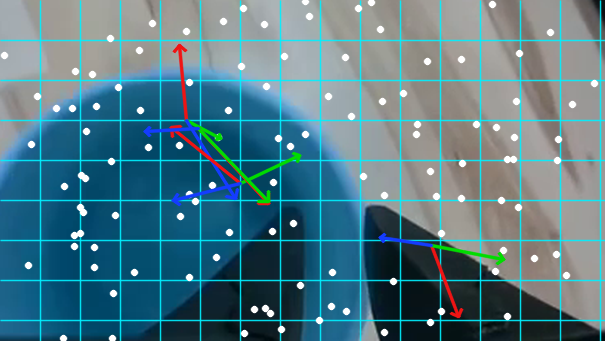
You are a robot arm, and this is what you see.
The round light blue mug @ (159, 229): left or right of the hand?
left

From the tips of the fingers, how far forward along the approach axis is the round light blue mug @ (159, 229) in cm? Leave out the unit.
6.3

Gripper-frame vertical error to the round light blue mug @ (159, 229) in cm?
down by 3.9

